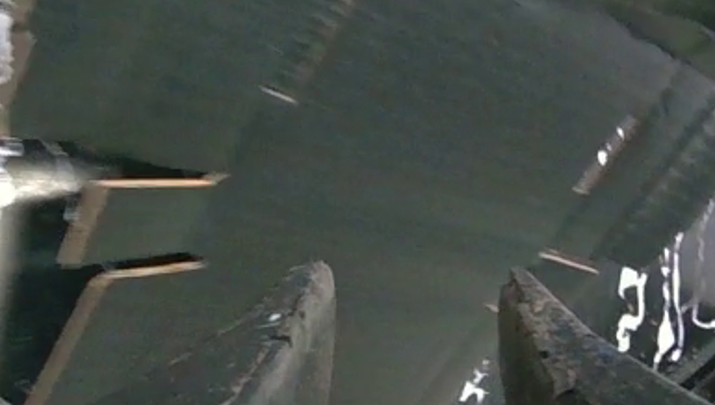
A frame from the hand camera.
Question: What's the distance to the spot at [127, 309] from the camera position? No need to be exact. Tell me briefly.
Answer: The distance from the camera to the spot at [127, 309] is 21 cm.

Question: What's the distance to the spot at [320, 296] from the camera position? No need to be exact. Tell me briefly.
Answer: The distance from the camera to the spot at [320, 296] is 13 cm.

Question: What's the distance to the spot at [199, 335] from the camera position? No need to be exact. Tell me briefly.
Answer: The distance from the camera to the spot at [199, 335] is 23 cm.

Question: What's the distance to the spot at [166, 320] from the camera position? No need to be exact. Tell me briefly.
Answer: The distance from the camera to the spot at [166, 320] is 22 cm.

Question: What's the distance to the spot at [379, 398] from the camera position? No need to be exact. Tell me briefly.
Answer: The distance from the camera to the spot at [379, 398] is 29 cm.

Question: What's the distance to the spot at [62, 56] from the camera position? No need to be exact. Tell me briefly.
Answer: The distance from the camera to the spot at [62, 56] is 16 cm.

